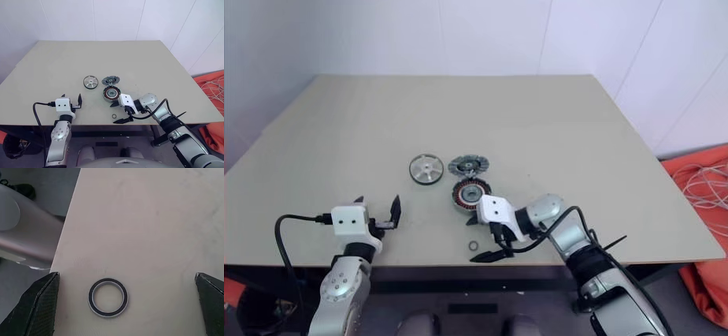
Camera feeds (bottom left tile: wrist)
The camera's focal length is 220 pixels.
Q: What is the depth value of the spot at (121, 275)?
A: Its depth is about 113 millimeters.
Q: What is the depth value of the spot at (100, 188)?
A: Its depth is about 139 millimeters.
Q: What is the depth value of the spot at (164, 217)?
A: Its depth is about 131 millimeters.
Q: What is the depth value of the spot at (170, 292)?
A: Its depth is about 109 millimeters.
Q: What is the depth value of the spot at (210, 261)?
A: Its depth is about 118 millimeters.
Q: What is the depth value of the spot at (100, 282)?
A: Its depth is about 109 millimeters.
